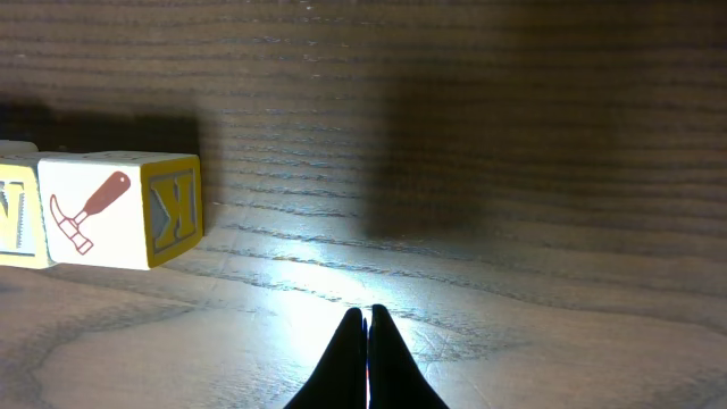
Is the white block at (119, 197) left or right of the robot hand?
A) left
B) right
A)
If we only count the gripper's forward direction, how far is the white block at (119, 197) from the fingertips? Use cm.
1.7 centimeters
